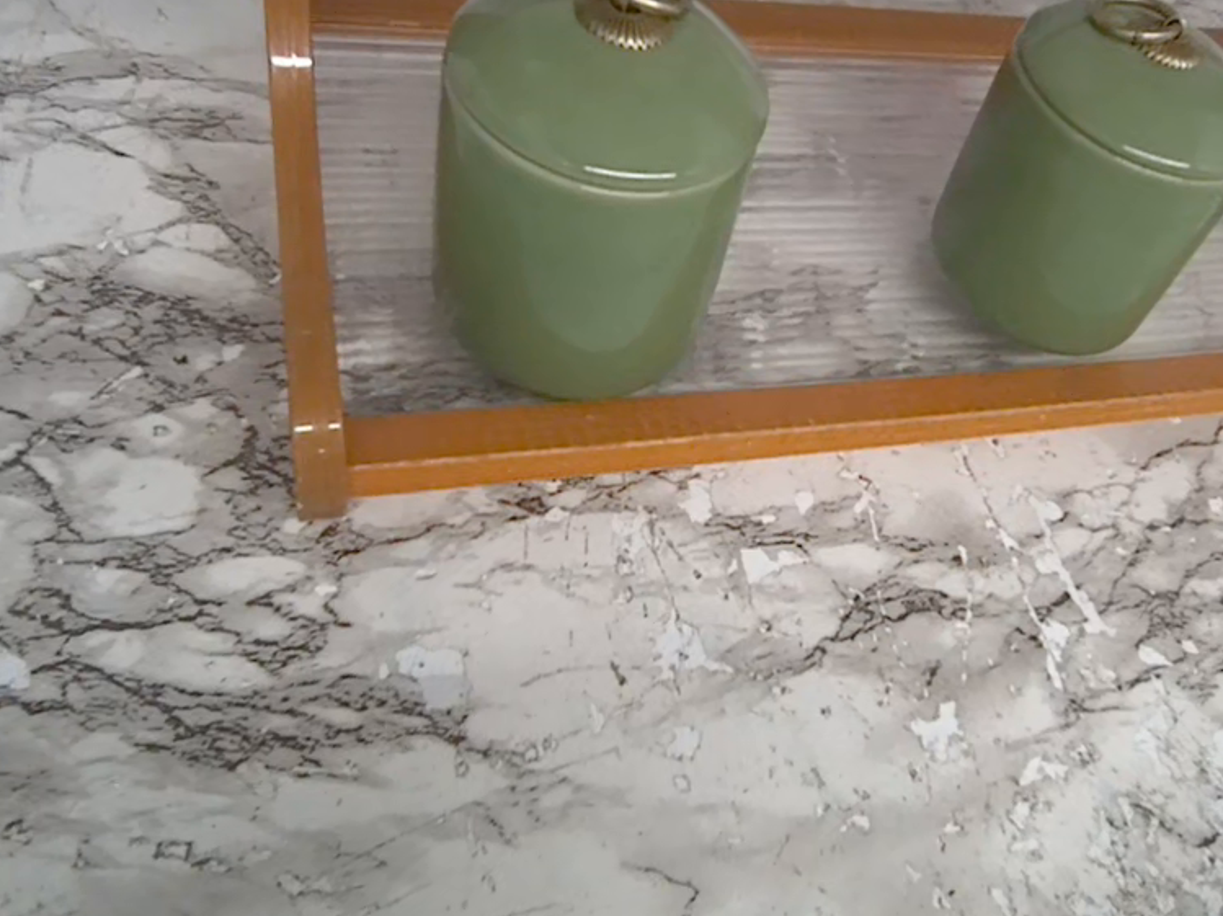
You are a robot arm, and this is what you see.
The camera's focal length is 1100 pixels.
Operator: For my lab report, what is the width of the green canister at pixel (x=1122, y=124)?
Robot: 70 millimeters
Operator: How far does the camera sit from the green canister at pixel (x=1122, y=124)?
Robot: The green canister at pixel (x=1122, y=124) sits about 287 millimeters away.
